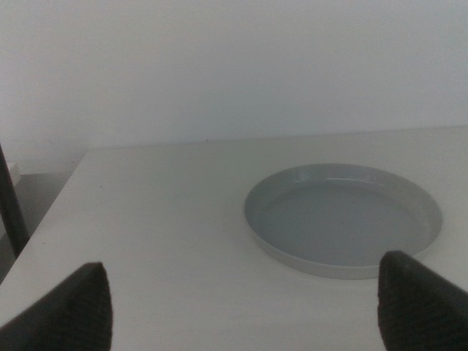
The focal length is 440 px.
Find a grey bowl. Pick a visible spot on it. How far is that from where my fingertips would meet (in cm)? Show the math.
Where the fingertips would meet: at (252, 283), depth ≈ 11.9 cm
Grey bowl: at (334, 214), depth ≈ 45.3 cm
Forward = object depth − fingertip depth = 45.3 − 11.9 = 33.4 cm
Right of the fingertips ≈ 9.5 cm
Down from the fingertips ≈ 0.9 cm
Straight-line distance = √(forward² + right² + down²) = √(33.4² + 9.5² + 0.9²) = 34.7 cm
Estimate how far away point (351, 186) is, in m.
0.502
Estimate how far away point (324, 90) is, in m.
0.613
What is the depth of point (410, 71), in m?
0.599
